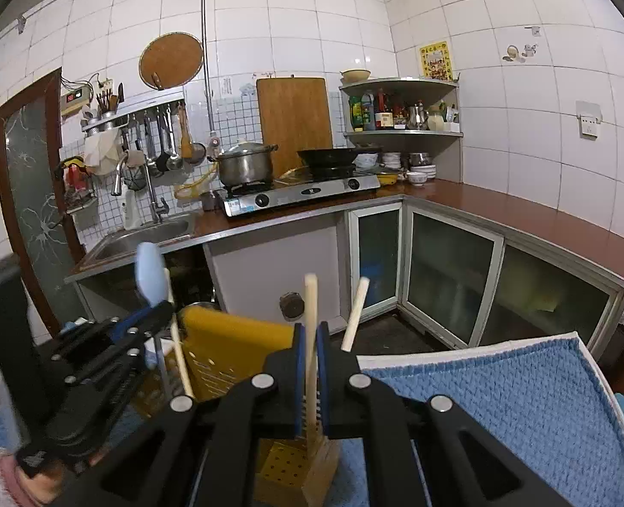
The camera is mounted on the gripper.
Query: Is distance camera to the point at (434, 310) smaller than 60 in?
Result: Yes.
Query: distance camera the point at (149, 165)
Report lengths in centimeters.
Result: 107.4 cm.
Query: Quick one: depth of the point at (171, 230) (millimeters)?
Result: 1015 mm.
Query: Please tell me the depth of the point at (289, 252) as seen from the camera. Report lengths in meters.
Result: 1.118 m.
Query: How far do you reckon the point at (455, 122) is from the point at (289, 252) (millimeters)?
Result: 1242 mm.
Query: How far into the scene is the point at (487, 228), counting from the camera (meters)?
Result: 0.793 m.
